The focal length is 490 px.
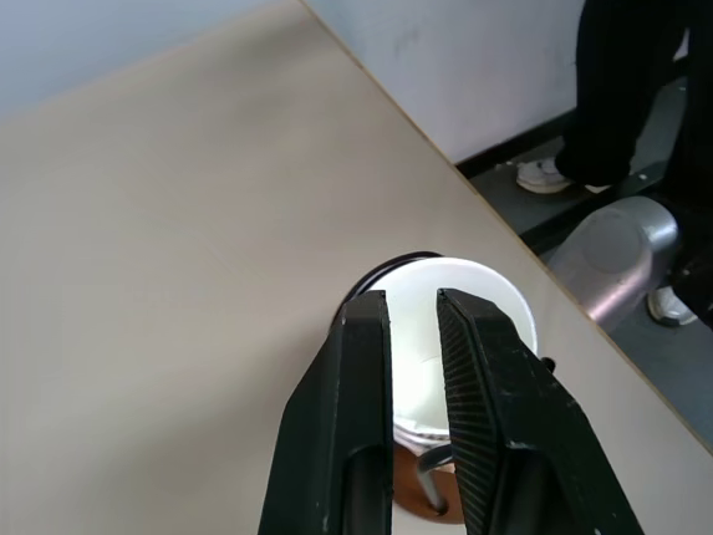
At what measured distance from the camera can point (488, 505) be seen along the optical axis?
0.07 metres

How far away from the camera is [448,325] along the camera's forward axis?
0.09 metres

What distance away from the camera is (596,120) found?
1.01 metres

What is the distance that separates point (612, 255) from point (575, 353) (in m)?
0.20

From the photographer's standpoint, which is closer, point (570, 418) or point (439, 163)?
point (570, 418)

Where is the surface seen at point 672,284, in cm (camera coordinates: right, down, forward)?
(28.8, 1.5, 44.2)

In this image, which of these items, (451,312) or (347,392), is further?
(451,312)

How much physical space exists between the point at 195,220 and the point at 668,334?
975 millimetres

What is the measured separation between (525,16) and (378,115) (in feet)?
2.39

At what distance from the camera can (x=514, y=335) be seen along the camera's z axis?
0.08 metres

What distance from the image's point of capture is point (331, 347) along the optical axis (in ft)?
0.25

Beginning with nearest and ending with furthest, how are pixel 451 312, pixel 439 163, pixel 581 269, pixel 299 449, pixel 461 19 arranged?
pixel 299 449 → pixel 451 312 → pixel 439 163 → pixel 581 269 → pixel 461 19

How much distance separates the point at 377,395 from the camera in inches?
2.58

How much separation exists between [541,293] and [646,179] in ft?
3.43

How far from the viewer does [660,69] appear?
0.91m

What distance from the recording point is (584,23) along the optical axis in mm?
925

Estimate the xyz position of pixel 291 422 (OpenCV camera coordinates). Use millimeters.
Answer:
(-9, 21, 66)

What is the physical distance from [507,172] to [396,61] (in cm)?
48.2

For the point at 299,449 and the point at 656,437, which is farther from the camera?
the point at 656,437

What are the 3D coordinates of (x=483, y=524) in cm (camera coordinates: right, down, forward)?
(1.7, 3.5, 6.7)

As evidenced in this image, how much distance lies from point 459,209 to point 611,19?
2.490ft

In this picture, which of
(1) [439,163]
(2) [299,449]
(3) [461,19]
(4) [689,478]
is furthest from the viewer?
(3) [461,19]

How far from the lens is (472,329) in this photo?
0.255 feet
